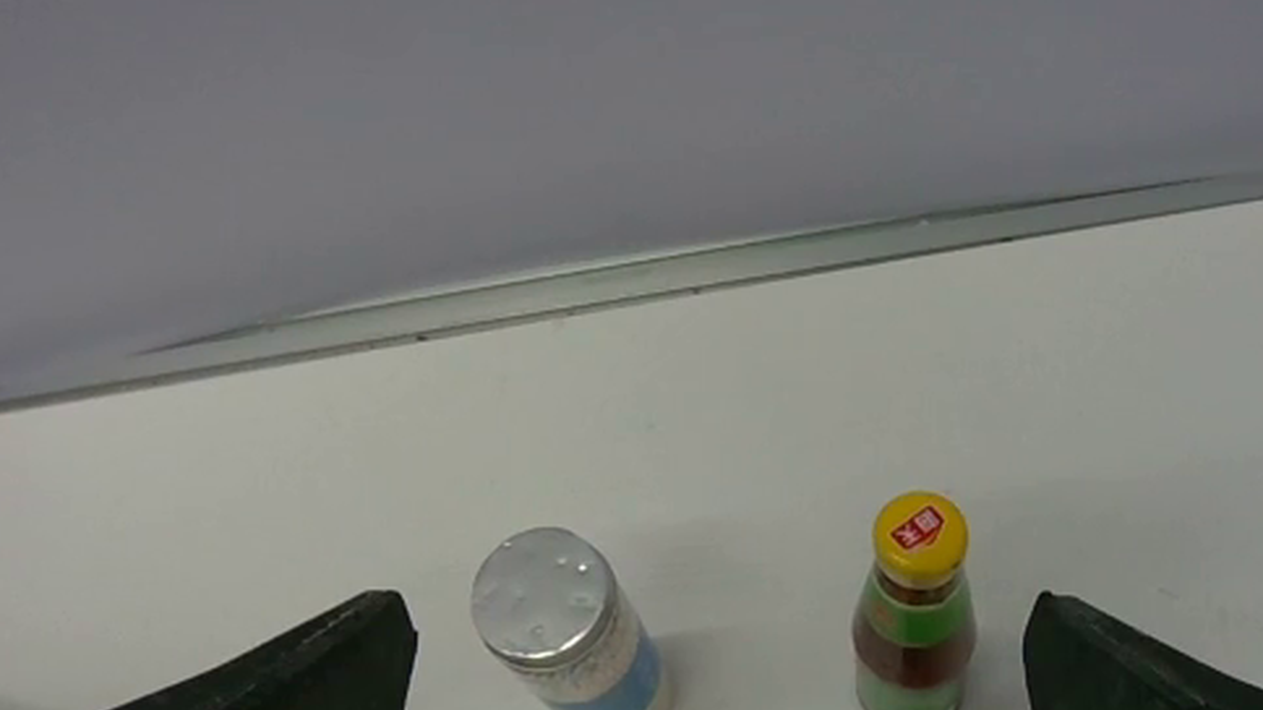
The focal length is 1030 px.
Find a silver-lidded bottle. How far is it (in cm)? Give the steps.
Pixel: (554, 617)
Edges: (530, 686), (623, 594)
Size in pixels = √((623 − 530)² + (686 − 594)²) = 131 px
Physical size ≈ 5.4 cm
Distance = focal length × physical size ÷ size in pixels = 1030 × 5.4 ÷ 131 = 42.5 cm
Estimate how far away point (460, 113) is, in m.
0.56
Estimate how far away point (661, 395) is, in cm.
62.4
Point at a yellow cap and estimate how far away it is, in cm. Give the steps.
Pixel: (919, 533)
Edges: (921, 492), (921, 588)
Size in pixels = 588 − 492 = 96 px
Physical size ≈ 3.4 cm
Distance = focal length × physical size ÷ size in pixels = 1030 × 3.4 ÷ 96 = 36.5 cm
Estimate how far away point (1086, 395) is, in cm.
58.1
